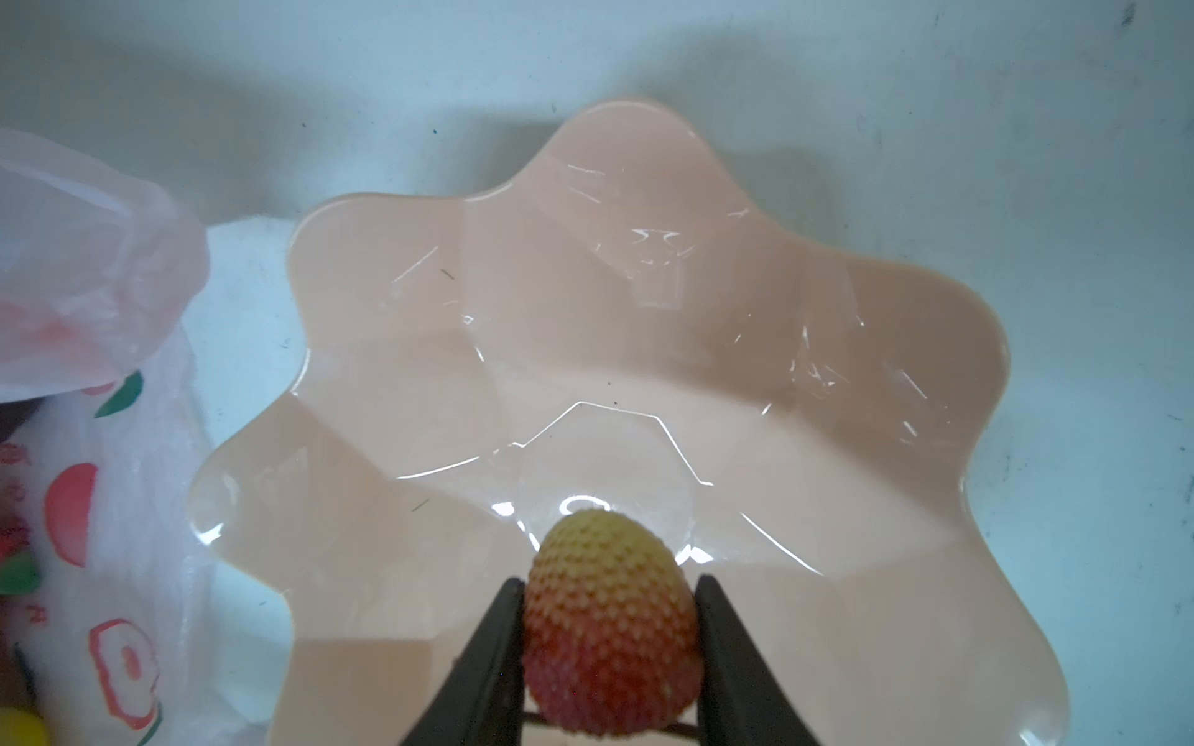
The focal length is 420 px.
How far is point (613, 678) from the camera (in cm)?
7.4
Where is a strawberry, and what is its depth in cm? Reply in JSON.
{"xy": [611, 641], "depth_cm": 7.5}
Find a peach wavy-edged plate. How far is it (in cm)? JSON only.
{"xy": [798, 366], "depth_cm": 14.0}
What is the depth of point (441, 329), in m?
0.151
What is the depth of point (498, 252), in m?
0.132
